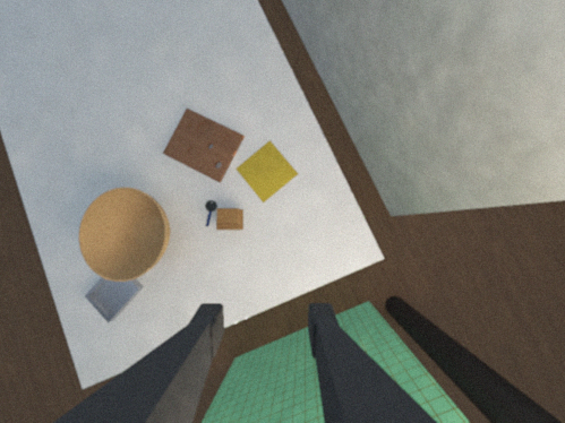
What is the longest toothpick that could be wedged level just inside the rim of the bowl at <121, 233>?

roughly 0.160 m

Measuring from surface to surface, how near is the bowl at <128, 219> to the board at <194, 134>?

roughly 0.095 m

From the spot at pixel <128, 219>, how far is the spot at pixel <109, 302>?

roughly 0.175 m

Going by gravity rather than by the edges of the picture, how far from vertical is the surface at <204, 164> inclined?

roughly 89°

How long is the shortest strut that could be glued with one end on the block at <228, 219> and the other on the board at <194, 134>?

roughly 0.055 m

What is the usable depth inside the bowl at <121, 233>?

roughly 0.073 m

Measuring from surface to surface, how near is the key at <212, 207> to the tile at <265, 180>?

roughly 0.075 m

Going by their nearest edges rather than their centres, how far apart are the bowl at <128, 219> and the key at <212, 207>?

roughly 0.066 m

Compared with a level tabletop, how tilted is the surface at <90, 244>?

roughly 70°

